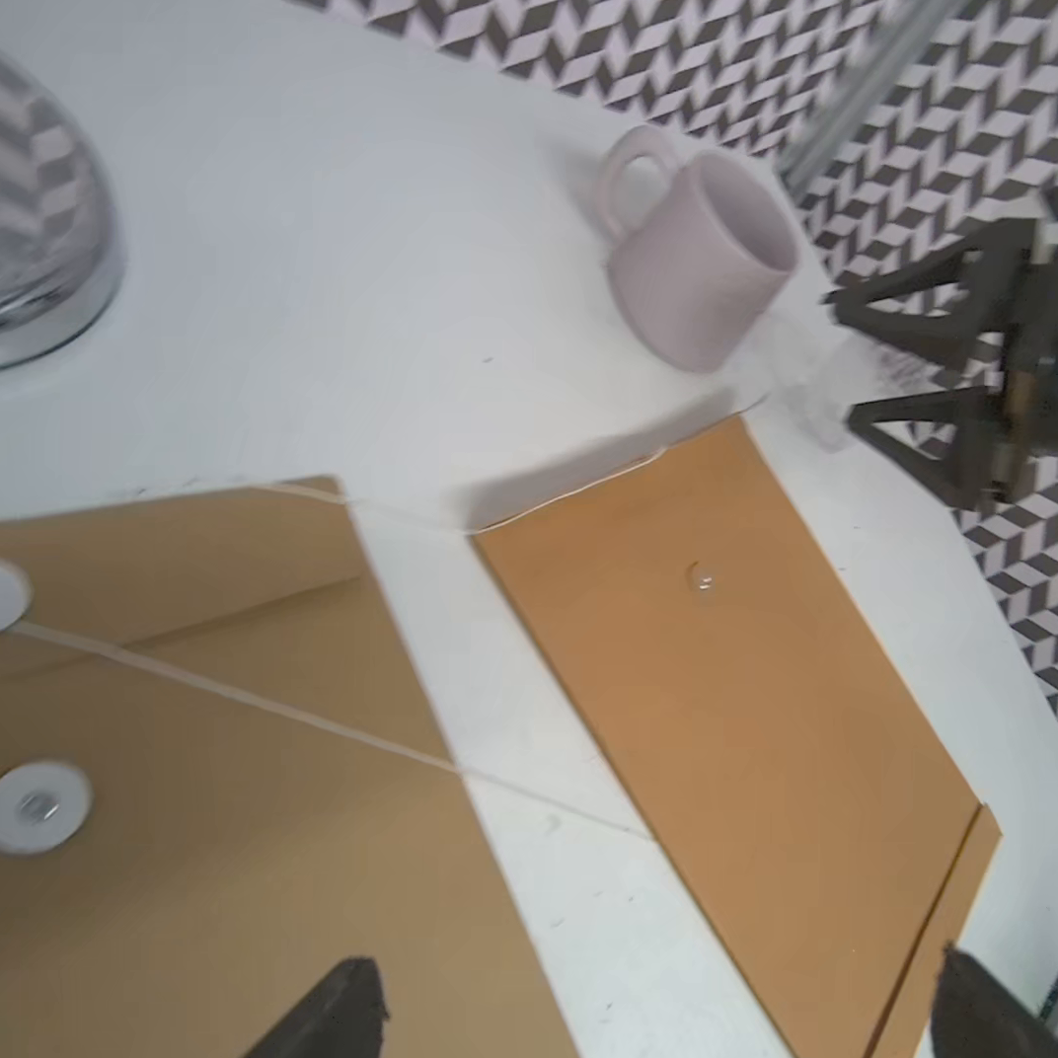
[INFO] the cup breadth (millimetres): 142
[INFO] the cup depth value (millimetres): 403
